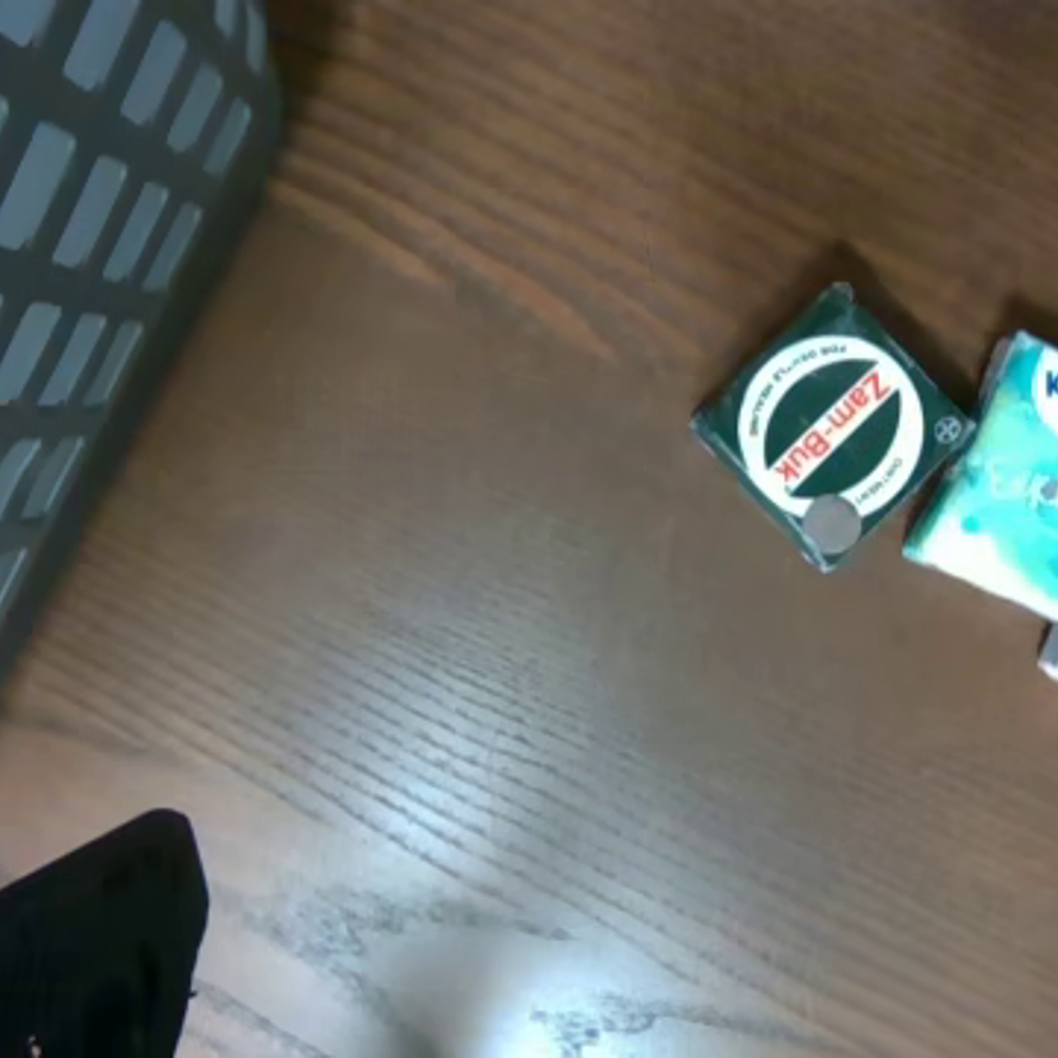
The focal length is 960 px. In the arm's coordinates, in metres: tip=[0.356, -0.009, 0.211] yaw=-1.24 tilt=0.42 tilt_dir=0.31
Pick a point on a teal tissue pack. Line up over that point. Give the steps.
Teal tissue pack: at (1018, 527)
Spot straight below the gripper: (641, 611)
Gap right in the image ~ 0.110 m
Gap up in the image ~ 0.029 m
Image right, in the arm's axes = (cos(yaw), sin(yaw)) = (cos(-1.24), sin(-1.24)) = (0.325, -0.946)
Image up, in the arm's axes = (-sin(yaw), cos(yaw)) = (0.946, 0.325)
Move = gap right * image right + gap up * image up = 0.110 * (0.325, -0.946) + 0.029 * (0.946, 0.325) = (0.063, -0.095) m
Goal = tip + move = (0.356, -0.009) + (0.063, -0.095) = (0.419, -0.104) m
Distance to move = sqrt(0.063**2 + (-0.095)**2) = 0.114 m
Lined up before moving (within 0.02 m)? 0.114 >= 0.02, so no
